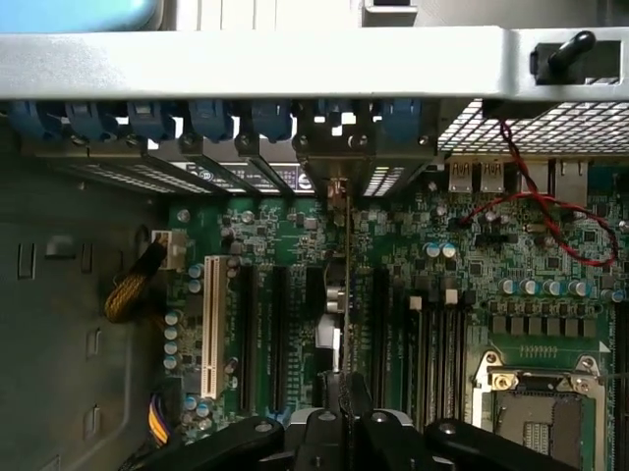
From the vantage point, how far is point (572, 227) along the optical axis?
23.2 centimetres

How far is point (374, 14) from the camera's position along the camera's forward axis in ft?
0.722

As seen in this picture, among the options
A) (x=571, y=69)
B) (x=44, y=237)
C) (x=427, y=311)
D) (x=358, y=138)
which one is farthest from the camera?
(x=427, y=311)

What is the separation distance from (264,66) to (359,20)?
0.667 ft

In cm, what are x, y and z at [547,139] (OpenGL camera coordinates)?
(10.6, 4.5, -17.3)

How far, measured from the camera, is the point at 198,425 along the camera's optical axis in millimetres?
244

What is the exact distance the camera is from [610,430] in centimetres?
22.8

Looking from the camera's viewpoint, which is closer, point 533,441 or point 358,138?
point 358,138

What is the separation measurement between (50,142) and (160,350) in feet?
0.509

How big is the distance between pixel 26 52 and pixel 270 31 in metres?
0.062

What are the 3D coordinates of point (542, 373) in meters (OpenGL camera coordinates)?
(0.133, -0.078, -0.223)

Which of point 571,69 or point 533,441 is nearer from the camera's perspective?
point 571,69

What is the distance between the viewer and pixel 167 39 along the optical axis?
0.094m

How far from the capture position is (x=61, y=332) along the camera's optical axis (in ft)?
0.548

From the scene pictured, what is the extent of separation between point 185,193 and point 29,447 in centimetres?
14.6

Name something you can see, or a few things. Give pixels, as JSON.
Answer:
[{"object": "gpu", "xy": [350, 285]}]

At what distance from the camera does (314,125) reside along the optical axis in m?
0.134

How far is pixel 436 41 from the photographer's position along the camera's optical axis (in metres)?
0.089
